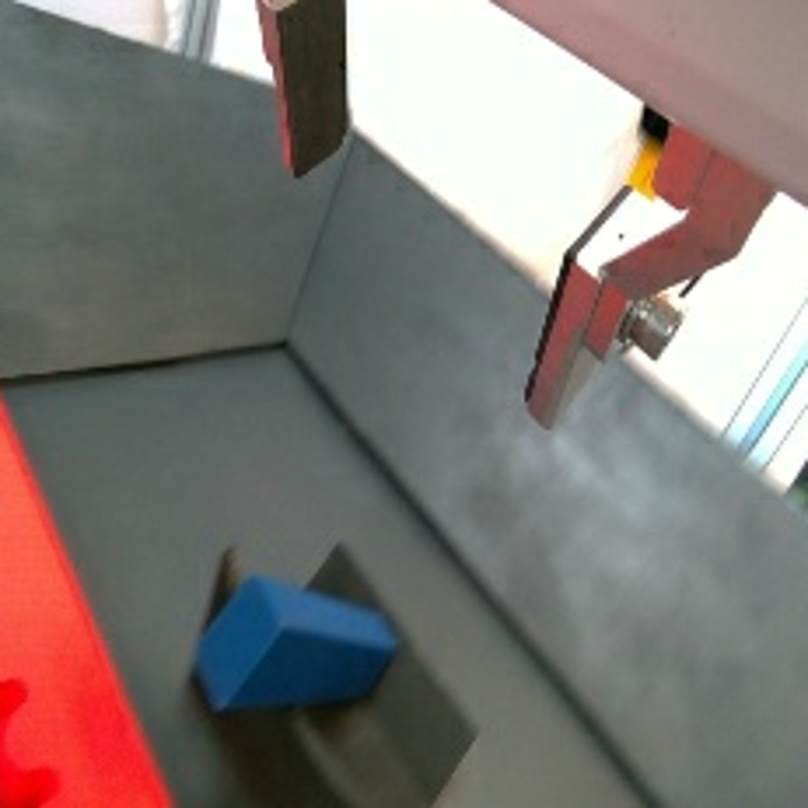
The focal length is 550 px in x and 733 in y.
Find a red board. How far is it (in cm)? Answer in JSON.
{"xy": [40, 711], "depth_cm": 20.8}
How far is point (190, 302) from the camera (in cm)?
48.1
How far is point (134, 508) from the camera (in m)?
0.36
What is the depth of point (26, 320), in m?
0.38
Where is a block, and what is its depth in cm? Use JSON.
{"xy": [271, 645], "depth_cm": 19.4}
